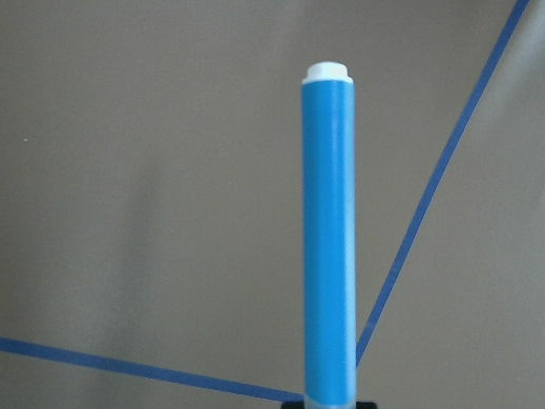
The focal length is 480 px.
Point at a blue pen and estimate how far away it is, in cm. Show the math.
Location: (327, 93)
Edge pixels: (304, 240), (354, 240)
Apparent size = 354 - 304 = 50 px
True size ~ 1.3 cm
Depth = focal length * true size / apparent size = 480 * 1.3 / 50 = 12.5 cm
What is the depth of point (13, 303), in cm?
32.6
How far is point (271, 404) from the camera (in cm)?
40.7
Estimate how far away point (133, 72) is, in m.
0.318
